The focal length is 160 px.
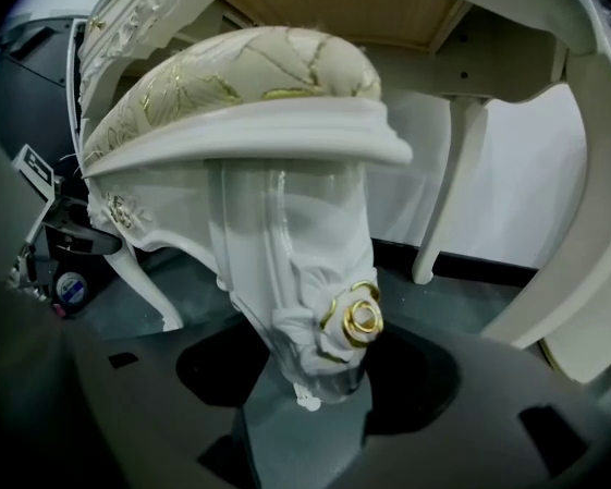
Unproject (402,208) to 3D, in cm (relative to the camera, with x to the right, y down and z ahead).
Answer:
(29.7, -10.8, 45.1)

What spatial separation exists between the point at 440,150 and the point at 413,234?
0.272 meters

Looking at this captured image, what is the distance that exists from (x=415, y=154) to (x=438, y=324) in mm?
489

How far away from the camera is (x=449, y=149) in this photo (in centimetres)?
31.2

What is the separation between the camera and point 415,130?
325 millimetres

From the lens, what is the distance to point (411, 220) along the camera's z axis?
461 millimetres

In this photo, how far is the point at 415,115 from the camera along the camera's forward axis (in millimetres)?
307

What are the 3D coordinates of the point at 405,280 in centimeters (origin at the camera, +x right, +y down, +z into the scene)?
(34.1, 12.6, 50.4)

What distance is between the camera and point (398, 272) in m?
0.529

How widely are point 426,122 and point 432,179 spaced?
15.8cm

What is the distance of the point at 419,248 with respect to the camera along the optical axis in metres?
0.487

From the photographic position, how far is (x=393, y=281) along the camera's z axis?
19.77 inches

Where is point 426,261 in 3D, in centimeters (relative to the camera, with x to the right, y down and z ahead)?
(39.0, 6.1, 45.9)

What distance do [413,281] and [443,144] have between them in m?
0.438

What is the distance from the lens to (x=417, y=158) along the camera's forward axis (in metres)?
0.363

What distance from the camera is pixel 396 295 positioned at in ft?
1.504
